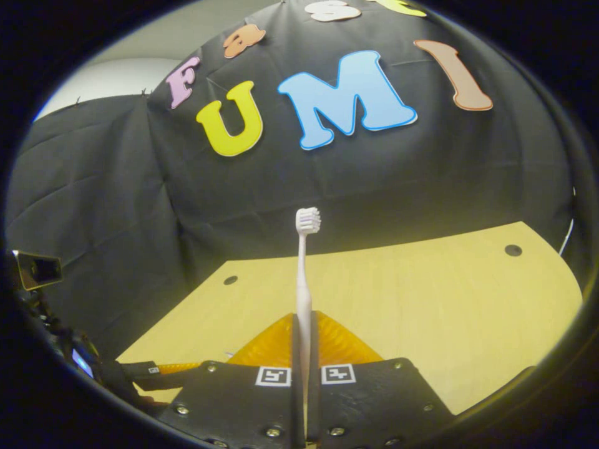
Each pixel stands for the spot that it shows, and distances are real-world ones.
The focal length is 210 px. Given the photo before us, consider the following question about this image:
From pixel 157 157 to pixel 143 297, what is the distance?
0.945 m

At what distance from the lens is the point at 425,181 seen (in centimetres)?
46.1

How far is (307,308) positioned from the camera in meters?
0.133

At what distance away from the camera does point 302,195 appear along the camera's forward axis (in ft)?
2.188

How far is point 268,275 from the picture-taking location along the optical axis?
59.2cm

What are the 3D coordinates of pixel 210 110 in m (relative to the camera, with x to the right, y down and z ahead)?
(-0.384, -0.561, 0.677)

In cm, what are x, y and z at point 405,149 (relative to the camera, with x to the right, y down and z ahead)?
(28.3, -22.9, 45.2)

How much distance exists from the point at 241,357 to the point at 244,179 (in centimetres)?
74.8

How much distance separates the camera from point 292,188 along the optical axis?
671 mm

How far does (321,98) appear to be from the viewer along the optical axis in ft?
1.600

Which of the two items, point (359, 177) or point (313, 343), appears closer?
point (313, 343)

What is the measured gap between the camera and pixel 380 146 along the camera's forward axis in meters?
0.483

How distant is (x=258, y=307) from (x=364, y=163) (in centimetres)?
51.6

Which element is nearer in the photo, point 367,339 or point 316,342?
point 316,342

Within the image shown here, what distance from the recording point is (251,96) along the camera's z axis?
580 mm

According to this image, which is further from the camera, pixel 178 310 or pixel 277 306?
pixel 178 310

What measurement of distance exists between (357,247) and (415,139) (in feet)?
1.404
